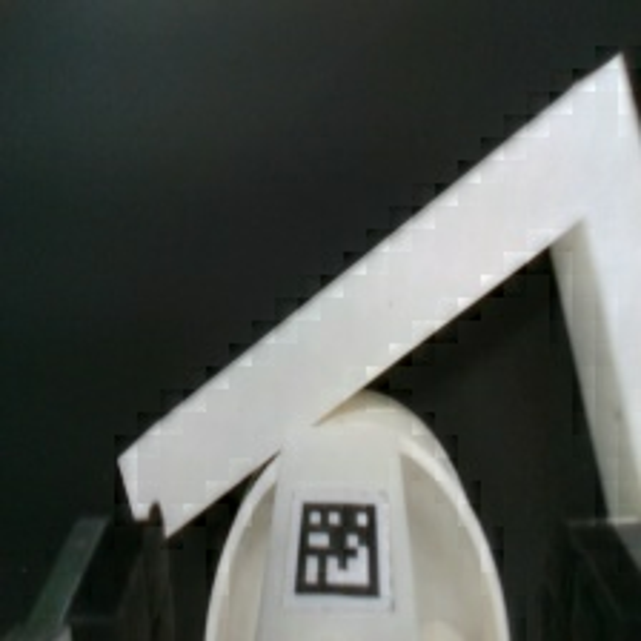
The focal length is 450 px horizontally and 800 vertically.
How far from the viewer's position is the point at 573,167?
0.14 meters

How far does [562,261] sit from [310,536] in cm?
10.6

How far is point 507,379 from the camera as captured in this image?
170 mm

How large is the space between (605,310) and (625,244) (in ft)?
0.04

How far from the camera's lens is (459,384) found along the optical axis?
0.563 feet

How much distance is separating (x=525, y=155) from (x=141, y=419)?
14.9cm

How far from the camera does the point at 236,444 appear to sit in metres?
0.15

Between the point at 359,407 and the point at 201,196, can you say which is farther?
the point at 201,196

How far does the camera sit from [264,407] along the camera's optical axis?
0.15 m

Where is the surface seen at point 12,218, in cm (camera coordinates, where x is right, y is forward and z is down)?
(-12.4, 18.0, -2.1)

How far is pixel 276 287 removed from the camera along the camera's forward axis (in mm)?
174

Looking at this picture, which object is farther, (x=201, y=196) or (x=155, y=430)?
(x=201, y=196)

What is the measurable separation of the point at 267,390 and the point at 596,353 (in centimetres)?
10.8

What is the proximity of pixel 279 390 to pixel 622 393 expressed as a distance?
0.347 ft

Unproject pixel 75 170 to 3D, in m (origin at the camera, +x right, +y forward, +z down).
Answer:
(-0.097, 0.177, -0.032)

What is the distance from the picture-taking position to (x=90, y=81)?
175 millimetres

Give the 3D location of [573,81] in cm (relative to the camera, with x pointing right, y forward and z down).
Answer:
(8.9, 16.2, -4.7)

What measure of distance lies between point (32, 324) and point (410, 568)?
0.523ft

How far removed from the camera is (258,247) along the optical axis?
174 millimetres

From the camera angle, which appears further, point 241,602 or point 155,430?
point 241,602

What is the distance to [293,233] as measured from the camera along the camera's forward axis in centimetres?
17.3
